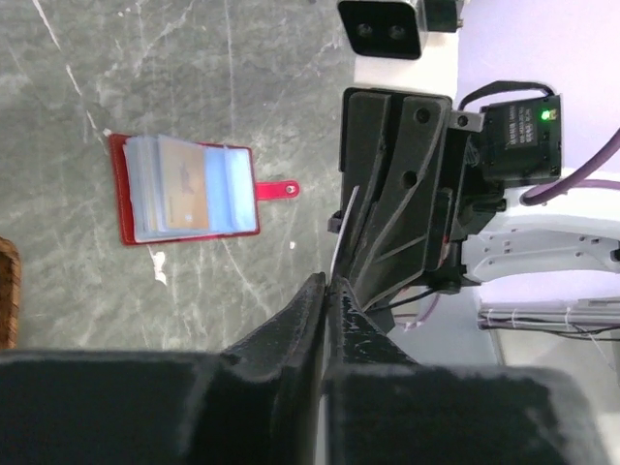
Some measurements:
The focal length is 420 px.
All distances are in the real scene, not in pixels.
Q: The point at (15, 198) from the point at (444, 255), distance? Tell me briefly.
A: Close to 32.9 cm.
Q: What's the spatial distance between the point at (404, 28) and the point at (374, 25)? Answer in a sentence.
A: The distance is about 1.6 cm.
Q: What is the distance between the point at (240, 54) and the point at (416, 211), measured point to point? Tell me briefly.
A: Roughly 38.6 cm.
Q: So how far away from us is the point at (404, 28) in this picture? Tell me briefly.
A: 20.5 cm or so.
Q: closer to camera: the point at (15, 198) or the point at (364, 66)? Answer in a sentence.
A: The point at (364, 66) is the nearer one.
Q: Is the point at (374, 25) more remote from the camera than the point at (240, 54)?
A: No
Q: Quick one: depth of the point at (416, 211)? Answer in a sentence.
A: The camera is 22.8 cm from the point at (416, 211).
